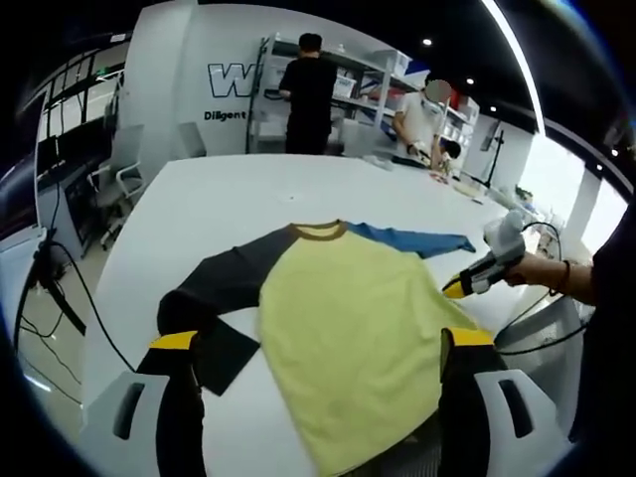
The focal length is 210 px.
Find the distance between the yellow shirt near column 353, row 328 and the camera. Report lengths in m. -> 0.270 m
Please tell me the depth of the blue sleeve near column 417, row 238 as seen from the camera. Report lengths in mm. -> 518 mm
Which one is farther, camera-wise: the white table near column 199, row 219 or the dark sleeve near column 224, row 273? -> the white table
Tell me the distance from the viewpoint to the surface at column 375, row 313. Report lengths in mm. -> 297 mm
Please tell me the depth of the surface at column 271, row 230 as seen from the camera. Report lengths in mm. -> 444 mm
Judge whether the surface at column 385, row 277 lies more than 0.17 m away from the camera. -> yes
